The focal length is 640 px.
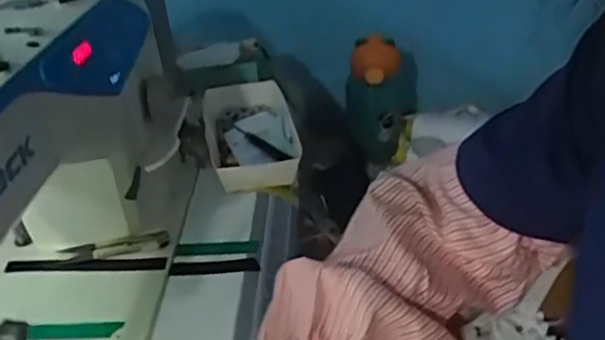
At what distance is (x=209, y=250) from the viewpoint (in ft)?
1.997

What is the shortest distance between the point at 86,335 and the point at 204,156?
0.318 m

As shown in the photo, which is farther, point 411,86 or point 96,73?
point 411,86

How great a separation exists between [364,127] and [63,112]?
1.853ft

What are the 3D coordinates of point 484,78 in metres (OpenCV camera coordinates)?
(0.315, -0.158, 1.113)

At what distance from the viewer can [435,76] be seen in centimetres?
106.0

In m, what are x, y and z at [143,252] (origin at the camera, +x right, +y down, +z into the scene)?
(-0.151, 0.078, 0.613)

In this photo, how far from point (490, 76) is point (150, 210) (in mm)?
675

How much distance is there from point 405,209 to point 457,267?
49 mm

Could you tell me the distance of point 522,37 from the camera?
1.173 meters

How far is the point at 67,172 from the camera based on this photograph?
0.542m

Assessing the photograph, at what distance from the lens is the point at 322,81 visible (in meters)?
1.007

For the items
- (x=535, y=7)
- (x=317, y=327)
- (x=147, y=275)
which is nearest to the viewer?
(x=317, y=327)

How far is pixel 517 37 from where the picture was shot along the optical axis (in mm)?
1165

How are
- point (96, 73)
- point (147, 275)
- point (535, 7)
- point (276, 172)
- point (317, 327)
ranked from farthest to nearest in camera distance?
point (535, 7), point (276, 172), point (147, 275), point (96, 73), point (317, 327)

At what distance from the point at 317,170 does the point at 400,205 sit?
65.5 cm

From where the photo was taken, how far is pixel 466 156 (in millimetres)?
409

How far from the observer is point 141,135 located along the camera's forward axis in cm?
65.8

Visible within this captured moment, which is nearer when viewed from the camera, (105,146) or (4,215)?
(4,215)

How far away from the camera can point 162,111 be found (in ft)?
2.256

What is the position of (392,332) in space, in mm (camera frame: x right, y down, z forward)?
(51, 92, 364)

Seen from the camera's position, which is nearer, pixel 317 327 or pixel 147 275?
pixel 317 327

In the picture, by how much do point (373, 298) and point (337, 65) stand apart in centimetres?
72.1
